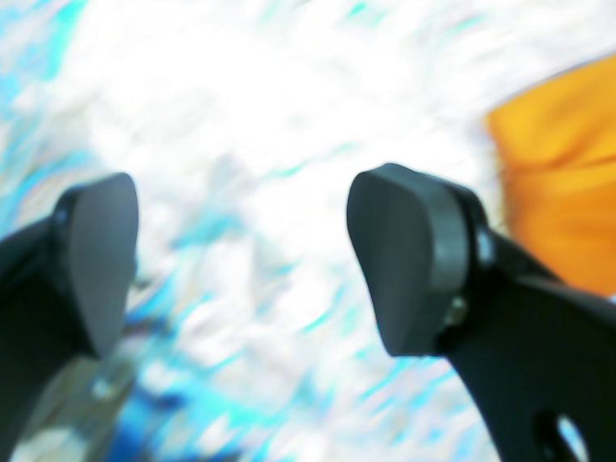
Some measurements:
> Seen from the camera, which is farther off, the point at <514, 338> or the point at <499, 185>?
That's the point at <499, 185>.
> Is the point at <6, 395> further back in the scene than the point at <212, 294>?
No
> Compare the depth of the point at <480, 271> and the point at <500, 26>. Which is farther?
The point at <500, 26> lies farther out.
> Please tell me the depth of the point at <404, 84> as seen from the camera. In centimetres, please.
Roughly 25 cm from the viewpoint.
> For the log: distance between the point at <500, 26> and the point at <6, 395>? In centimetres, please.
roughly 29 cm
